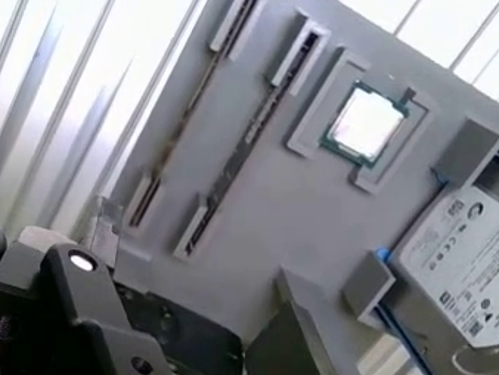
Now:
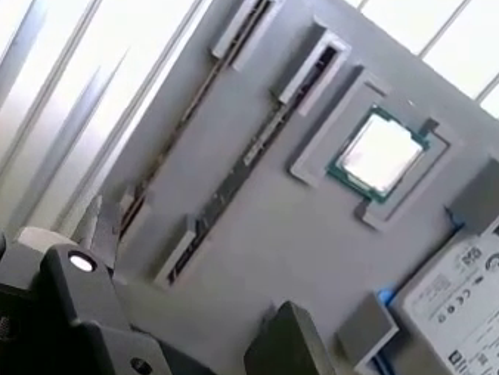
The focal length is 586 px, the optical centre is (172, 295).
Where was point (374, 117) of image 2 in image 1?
[357, 91]
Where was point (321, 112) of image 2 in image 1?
[310, 91]
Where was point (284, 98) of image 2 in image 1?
[275, 81]
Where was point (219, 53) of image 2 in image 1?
[216, 47]
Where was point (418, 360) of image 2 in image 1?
[414, 305]
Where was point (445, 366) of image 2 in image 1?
[437, 306]
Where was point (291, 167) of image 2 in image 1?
[288, 142]
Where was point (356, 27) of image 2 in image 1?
[335, 13]
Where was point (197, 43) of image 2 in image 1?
[196, 39]
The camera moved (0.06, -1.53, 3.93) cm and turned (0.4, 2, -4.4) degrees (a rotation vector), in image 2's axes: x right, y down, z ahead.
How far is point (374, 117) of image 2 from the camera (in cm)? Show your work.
In image 1: (357, 91)
Lens distortion: small
With the camera's turn undone = (357, 91) rotated by (-0.4, -2, 4.4) degrees = (349, 112)
Shift in x = 349 − 374 = -25 px
Pixels from centre = 349 − 172 = 177 px
Depth = (focal length × move right − pixels from centre × move ahead) / shift = (586 × 0.06 − 177 × 3.93) / (-25) = (35.16 − 695.61) / (-25) = -660.45 / (-25) = 26.4 cm
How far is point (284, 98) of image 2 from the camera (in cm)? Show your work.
In image 1: (275, 81)
Lens distortion: small
With the camera's turn undone = (275, 81) rotated by (-0.4, -2, 4.4) degrees = (270, 95)
Shift in x = 270 − 284 = -14 px
Pixels from centre = 270 − 172 = 98 px
Depth = (focal length × move right − pixels from centre × move ahead) / shift = (586 × 0.06 − 98 × 3.93) / (-14) = (35.16 − 385.14) / (-14) = -349.98 / (-14) = 25.0 cm
